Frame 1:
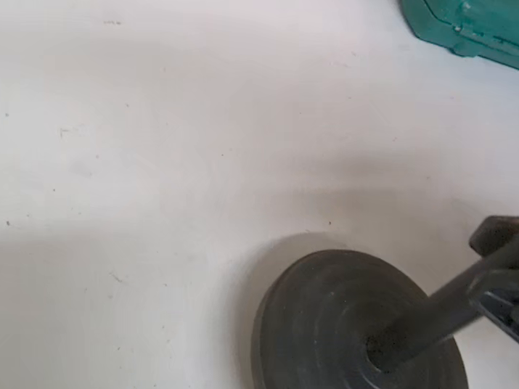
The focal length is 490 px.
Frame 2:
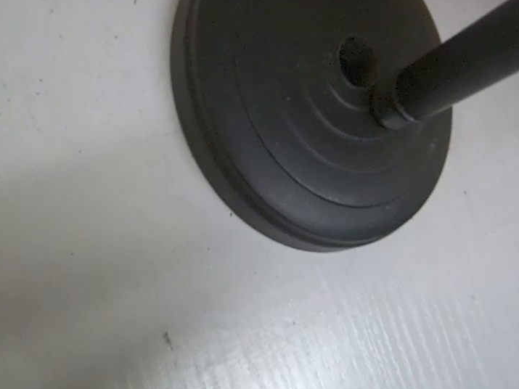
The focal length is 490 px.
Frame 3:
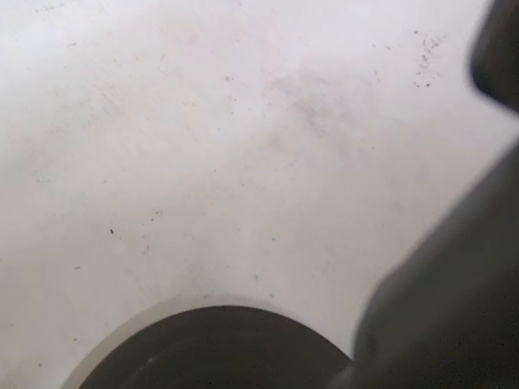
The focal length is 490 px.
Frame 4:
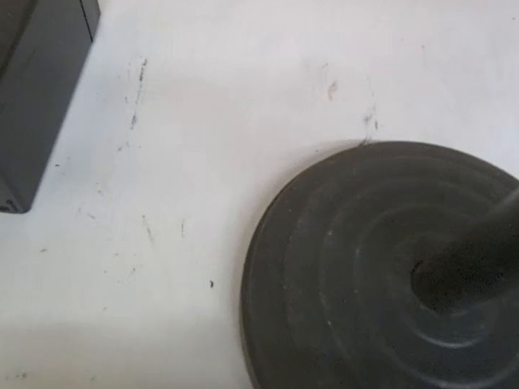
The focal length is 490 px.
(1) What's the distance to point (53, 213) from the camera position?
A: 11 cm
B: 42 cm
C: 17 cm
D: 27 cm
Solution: C: 17 cm
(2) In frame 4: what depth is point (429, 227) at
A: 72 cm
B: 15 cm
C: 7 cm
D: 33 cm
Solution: B: 15 cm
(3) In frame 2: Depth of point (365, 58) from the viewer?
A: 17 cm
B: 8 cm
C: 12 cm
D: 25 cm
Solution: A: 17 cm
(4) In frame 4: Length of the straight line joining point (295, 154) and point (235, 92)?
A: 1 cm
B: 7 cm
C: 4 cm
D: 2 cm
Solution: C: 4 cm
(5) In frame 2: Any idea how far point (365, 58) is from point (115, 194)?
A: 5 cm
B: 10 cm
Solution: B: 10 cm
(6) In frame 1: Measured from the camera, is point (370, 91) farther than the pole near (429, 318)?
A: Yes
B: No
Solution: A: Yes
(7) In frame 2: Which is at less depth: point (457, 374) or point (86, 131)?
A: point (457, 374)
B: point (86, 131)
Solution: B: point (86, 131)
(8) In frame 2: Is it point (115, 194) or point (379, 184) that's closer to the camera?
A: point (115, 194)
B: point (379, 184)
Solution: A: point (115, 194)
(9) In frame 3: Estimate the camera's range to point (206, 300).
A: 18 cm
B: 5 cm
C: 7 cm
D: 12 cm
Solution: A: 18 cm
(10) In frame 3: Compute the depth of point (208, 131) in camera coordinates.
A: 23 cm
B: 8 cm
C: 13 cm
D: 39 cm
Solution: A: 23 cm
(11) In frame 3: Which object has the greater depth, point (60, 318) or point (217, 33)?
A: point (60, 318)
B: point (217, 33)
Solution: B: point (217, 33)
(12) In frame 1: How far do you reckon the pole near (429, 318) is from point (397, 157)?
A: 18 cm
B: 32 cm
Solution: A: 18 cm
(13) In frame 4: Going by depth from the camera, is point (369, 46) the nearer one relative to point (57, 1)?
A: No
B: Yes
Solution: A: No
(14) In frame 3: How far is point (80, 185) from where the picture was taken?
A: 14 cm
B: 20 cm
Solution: B: 20 cm
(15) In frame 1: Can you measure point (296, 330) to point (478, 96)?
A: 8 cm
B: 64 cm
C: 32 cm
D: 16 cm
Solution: C: 32 cm
